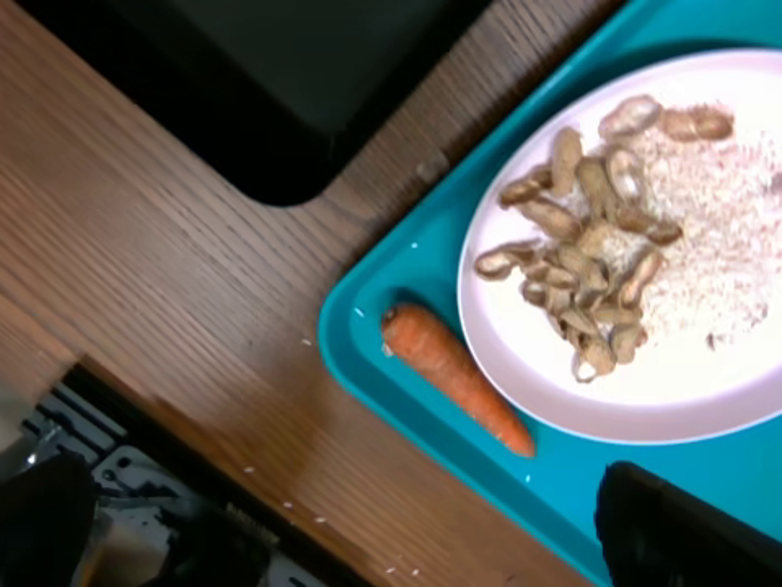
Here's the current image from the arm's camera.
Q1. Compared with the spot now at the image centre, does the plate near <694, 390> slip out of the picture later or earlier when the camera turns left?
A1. Earlier

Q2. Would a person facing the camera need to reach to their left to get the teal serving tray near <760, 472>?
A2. Yes

